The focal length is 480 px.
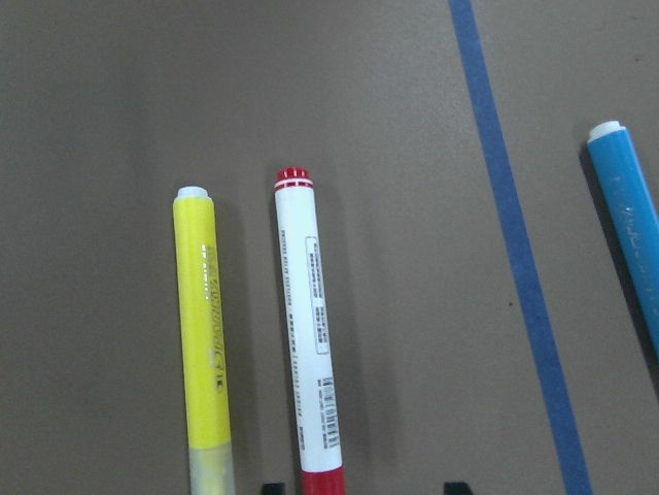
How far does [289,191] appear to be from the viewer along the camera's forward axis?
186 mm

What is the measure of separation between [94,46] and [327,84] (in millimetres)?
106

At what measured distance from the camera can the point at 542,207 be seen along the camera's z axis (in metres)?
0.20

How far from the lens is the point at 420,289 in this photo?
0.638 feet

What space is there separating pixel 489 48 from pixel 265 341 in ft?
0.53

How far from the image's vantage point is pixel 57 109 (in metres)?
0.21

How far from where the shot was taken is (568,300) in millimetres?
194

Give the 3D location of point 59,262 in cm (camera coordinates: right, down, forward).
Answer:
(-11.0, 0.5, 19.5)

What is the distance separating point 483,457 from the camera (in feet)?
0.60

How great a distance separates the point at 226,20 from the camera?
216mm

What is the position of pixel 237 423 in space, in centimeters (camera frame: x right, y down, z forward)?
(-3.6, 6.7, 18.5)

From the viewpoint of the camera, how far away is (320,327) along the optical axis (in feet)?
0.58

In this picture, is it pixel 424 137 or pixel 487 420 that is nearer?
pixel 487 420

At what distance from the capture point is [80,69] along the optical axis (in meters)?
0.21

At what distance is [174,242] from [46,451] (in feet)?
0.30

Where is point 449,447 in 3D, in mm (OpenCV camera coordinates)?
(46, 76, 183)

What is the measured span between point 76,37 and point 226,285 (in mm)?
132

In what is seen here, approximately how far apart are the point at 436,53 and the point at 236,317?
144 mm

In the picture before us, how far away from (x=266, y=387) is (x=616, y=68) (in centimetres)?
20.6
